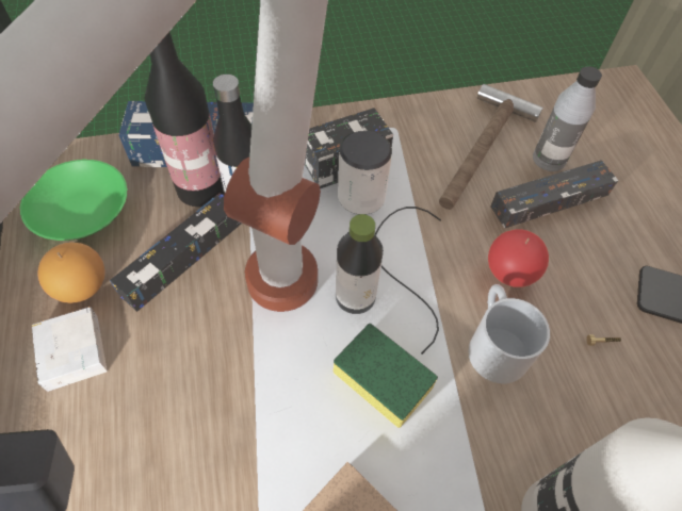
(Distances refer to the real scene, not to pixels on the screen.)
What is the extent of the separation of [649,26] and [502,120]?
804mm

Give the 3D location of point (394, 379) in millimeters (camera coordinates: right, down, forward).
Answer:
(65, 149, 682)

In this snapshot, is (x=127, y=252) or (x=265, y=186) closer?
(x=265, y=186)

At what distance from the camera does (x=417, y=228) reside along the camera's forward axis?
85.2 cm

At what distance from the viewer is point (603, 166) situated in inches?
34.63

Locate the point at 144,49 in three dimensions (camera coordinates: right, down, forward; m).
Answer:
(-0.112, -0.117, 0.322)

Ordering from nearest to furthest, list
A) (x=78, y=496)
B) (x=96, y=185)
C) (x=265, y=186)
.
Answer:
(x=265, y=186) < (x=78, y=496) < (x=96, y=185)

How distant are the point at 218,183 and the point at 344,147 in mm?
204

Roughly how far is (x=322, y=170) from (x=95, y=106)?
0.557 meters

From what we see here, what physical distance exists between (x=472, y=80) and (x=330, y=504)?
6.653 ft

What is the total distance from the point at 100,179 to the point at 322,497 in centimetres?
57.7

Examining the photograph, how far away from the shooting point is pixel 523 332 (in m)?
0.738

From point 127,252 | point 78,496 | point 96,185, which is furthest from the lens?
point 96,185

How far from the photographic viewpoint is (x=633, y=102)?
1016mm

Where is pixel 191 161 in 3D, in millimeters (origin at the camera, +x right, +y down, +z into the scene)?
(-206, -130, 780)

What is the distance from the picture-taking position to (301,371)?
2.379 ft

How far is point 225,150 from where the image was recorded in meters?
0.736

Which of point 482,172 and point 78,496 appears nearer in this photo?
point 78,496

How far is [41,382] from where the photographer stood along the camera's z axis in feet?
2.233

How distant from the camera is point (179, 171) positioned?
799 millimetres

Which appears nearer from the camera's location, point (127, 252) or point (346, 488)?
point (346, 488)

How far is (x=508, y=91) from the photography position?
1.024 meters

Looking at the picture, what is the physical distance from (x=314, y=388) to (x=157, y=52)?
17.50 inches
